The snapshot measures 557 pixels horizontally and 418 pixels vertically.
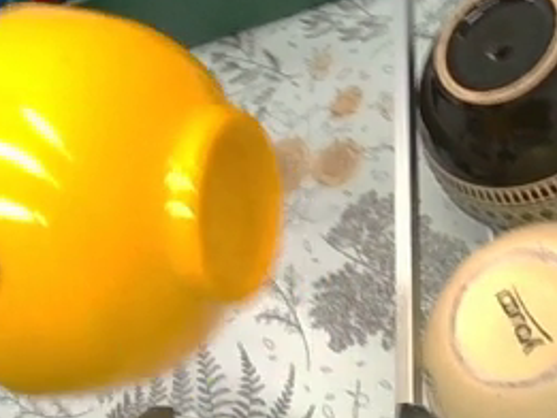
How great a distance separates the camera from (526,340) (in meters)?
0.265

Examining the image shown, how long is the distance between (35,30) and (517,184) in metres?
0.189

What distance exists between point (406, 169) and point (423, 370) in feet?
0.267

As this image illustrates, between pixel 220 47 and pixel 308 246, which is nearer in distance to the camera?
pixel 308 246

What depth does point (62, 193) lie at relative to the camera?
191 mm

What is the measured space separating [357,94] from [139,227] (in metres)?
0.320

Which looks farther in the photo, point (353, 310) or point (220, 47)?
point (220, 47)

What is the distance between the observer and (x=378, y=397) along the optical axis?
1.349 ft

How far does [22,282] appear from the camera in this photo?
0.194 metres

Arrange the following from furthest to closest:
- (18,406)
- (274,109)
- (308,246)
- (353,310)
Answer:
(18,406) > (274,109) > (308,246) > (353,310)

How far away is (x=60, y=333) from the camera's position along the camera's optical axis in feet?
0.652

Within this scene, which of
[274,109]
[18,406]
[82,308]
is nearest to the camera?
[82,308]

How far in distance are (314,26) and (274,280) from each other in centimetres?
16.7

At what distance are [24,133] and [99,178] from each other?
0.020 meters

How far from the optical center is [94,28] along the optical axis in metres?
0.216

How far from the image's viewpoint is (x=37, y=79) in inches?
7.89

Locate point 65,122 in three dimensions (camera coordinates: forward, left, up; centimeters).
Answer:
(19.5, 4.8, 1.9)

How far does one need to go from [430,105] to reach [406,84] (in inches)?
0.64

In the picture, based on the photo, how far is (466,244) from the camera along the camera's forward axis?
416 mm

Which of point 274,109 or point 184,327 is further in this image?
point 274,109

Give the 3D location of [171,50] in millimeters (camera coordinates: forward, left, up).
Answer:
(222, 27, 40)

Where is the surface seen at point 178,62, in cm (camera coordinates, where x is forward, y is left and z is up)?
(21.8, 2.5, 3.6)

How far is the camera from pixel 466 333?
27.6 centimetres
